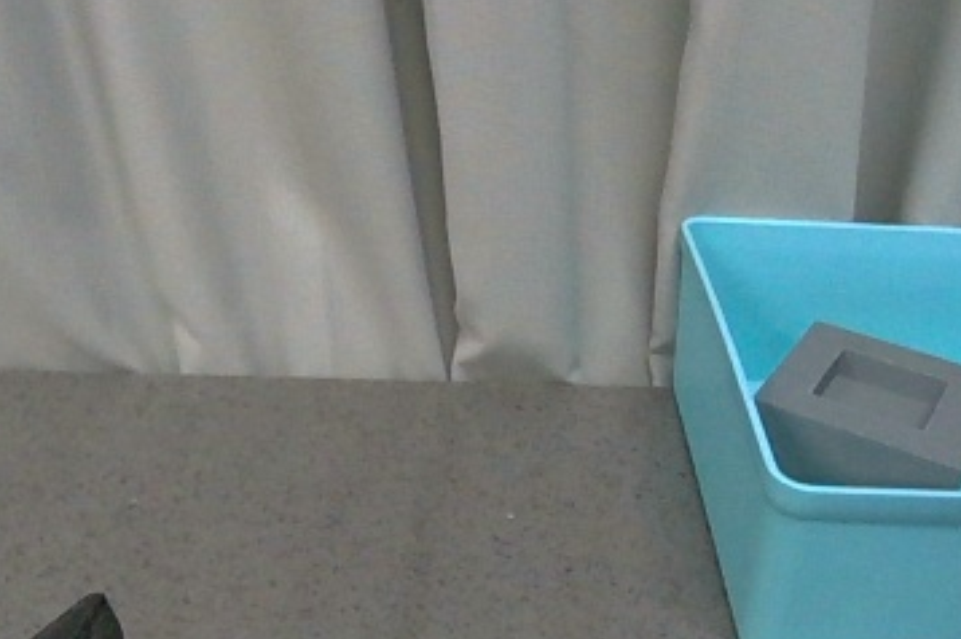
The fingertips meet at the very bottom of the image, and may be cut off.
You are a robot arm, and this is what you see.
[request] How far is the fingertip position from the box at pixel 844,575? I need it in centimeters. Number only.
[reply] 34.7
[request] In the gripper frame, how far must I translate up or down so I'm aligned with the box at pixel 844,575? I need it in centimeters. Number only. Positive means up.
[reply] -19.2
